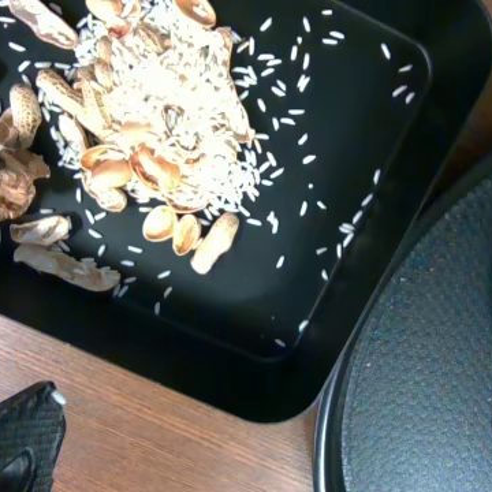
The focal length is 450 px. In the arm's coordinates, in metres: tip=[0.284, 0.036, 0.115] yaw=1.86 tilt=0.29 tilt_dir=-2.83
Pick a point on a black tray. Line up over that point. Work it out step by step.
Black tray: pixel (224, 347)
Spot straight below the gripper: (281, 276)
Offset right in the picture ≈ -0.029 m
Offset up in the picture ≈ -0.037 m
Picture right, in the arm's axes = (cos(yaw), sin(yaw)) = (cos(1.86), sin(1.86)) = (-0.285, 0.958)
Picture up, in the arm's axes = (-sin(yaw), cos(yaw)) = (-0.958, -0.285)
Move = offset right · picture right + offset up · picture up = -0.029 · (-0.285, 0.958) + (-0.037) · (-0.958, -0.285) = (0.044, -0.017) m
New position = tip + move = (0.284, 0.036) + (0.044, -0.017) = (0.328, 0.019) m
Distance to move = √(0.044² + (-0.017)²) = 0.047 m
Lined up before the move (within 0.02 m)? 0.047 ≥ 0.02, so no
